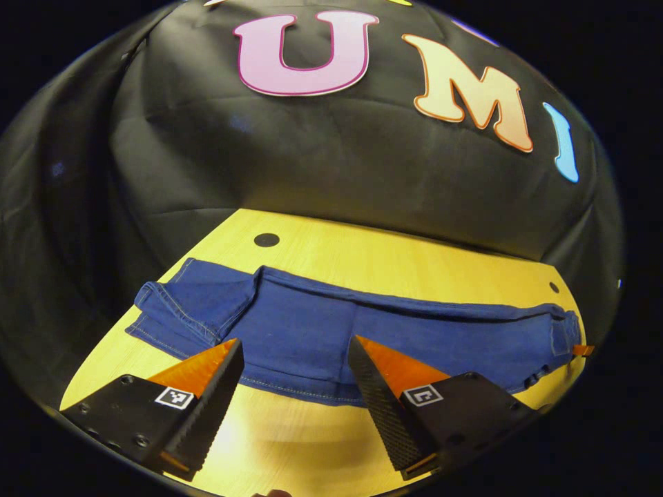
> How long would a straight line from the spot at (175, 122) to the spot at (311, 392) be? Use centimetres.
About 67.6 cm, straight-line.
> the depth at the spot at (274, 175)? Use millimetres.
About 467 mm.
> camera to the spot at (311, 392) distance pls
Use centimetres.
That's 19.4 cm.
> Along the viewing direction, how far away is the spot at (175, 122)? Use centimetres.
It's 36.4 cm away.
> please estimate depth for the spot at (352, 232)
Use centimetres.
Roughly 52.0 cm.
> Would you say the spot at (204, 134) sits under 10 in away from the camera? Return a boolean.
false
